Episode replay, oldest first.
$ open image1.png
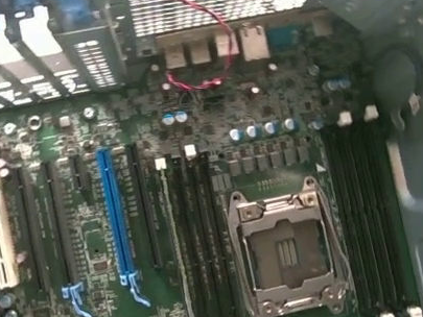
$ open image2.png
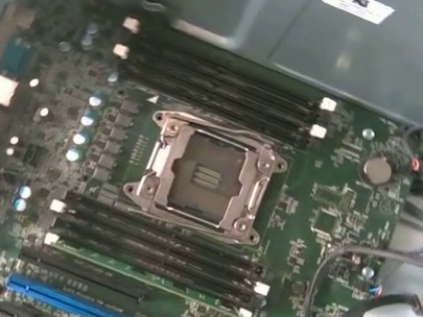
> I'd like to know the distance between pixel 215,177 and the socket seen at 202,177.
1 centimeter
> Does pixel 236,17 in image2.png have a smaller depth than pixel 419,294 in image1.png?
Yes
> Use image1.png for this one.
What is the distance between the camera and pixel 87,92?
30 centimeters
